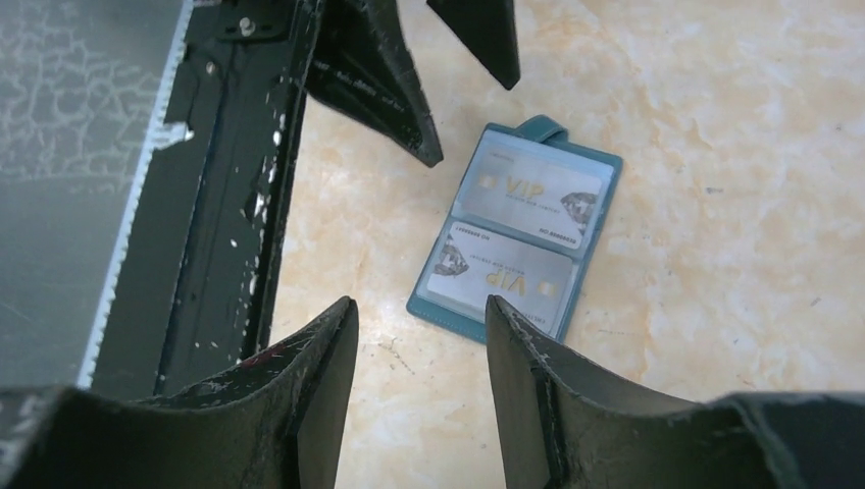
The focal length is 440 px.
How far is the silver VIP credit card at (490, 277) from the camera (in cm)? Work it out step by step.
Real size ≈ 9.1 cm
Endpoints: (432, 259), (563, 301)
Apparent size = √((563 - 432)² + (301 - 259)²) = 138 px
Depth = focal length × real size / apparent size = 440 × 9.1 / 138 = 29.0 cm
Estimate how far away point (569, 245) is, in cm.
29.3
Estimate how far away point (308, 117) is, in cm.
37.1
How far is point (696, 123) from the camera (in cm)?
31.8
